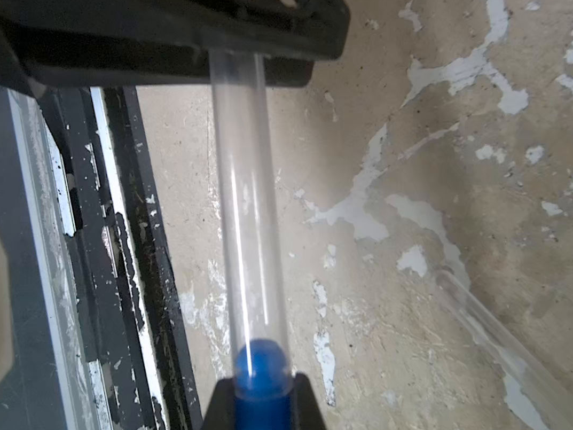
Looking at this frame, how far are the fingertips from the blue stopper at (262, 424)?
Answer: I'd put it at 1.3 cm.
